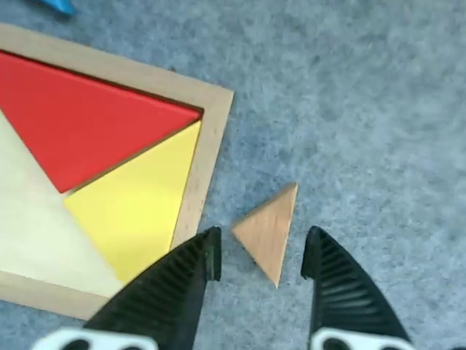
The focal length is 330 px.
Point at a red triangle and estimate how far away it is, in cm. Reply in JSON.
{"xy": [81, 124], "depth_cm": 13.0}
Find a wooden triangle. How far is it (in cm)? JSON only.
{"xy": [263, 231], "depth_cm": 14.0}
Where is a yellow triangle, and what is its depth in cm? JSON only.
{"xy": [127, 211], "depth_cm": 13.9}
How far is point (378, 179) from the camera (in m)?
0.143
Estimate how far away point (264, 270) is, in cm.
14.5
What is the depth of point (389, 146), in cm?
14.0
